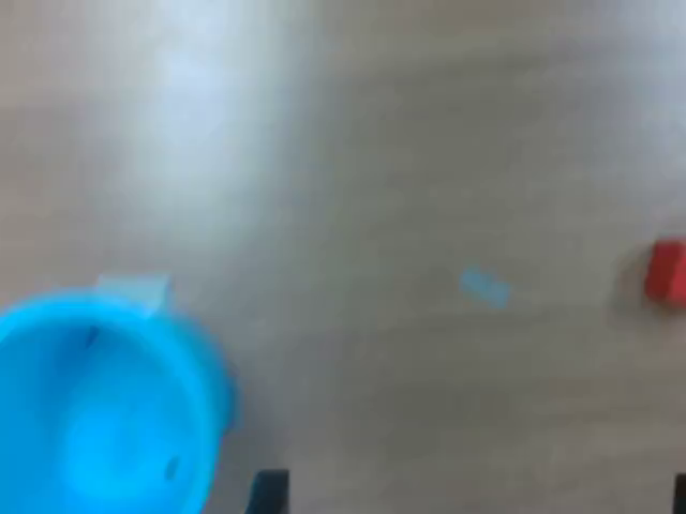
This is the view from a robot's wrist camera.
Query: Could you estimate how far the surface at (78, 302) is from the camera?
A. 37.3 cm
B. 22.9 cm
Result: B
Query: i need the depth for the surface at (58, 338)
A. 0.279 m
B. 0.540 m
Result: A
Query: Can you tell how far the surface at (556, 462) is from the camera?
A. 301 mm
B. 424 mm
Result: A
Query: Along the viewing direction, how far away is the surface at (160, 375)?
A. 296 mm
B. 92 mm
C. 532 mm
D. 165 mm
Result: A
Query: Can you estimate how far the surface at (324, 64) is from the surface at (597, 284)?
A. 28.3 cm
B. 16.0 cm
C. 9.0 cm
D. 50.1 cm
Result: B
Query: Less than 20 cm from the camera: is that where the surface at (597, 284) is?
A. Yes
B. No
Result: B
